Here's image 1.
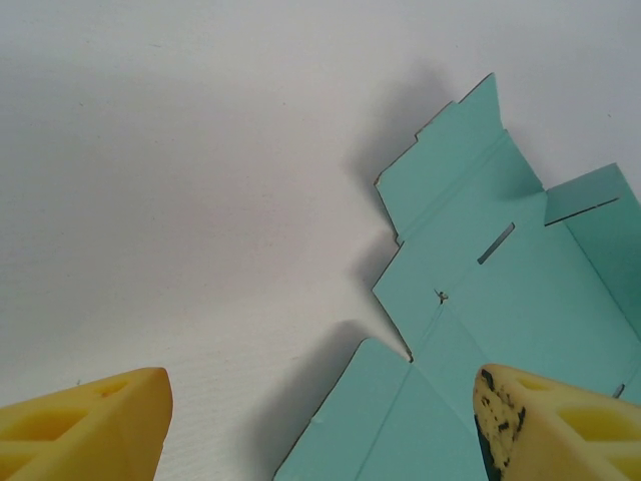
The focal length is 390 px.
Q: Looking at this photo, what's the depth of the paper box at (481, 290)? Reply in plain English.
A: It's roughly 23.1 centimetres from the lens.
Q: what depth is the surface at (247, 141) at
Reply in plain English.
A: The surface at (247, 141) sits about 17.6 centimetres away.
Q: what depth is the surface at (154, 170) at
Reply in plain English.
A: It's roughly 15.4 centimetres from the lens.
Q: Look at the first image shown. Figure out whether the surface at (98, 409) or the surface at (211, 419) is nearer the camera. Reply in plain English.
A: The surface at (98, 409) sits closer.
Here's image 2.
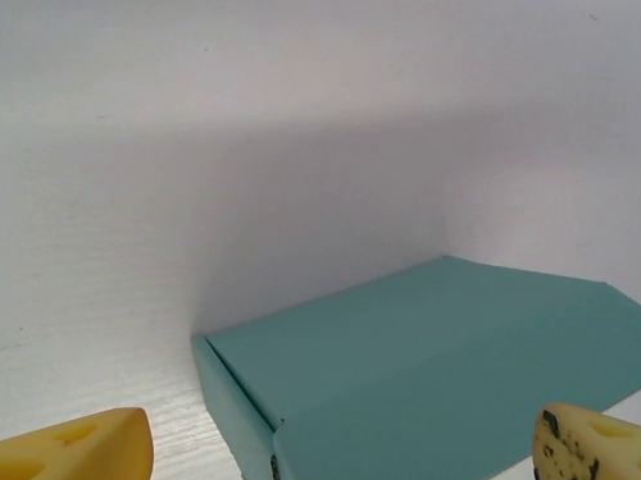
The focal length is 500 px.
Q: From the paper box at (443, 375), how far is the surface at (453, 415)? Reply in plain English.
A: 1.7 centimetres or so.
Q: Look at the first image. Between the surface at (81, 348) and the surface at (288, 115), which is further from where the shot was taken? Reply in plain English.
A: I think the surface at (288, 115).
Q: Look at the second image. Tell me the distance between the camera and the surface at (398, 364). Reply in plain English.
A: 17.7 centimetres or so.
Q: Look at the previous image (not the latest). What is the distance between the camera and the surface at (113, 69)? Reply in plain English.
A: It's about 15.2 centimetres away.
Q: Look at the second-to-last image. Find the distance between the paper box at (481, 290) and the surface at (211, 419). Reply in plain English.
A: About 16.4 centimetres, straight-line.
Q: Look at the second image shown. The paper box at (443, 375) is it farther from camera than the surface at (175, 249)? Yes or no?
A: No.
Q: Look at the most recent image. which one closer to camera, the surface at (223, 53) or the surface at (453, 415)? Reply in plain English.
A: Going with the surface at (453, 415).
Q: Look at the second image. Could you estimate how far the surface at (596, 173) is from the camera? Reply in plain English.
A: The camera is 33.6 centimetres from the surface at (596, 173).
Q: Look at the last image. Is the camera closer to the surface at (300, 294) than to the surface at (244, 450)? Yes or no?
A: No.
